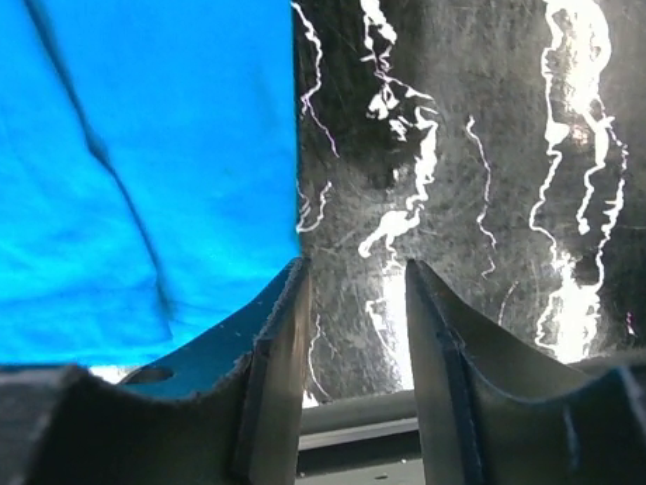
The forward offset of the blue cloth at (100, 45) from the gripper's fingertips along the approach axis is 1.4 in.
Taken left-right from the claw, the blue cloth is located 2.5 in left.
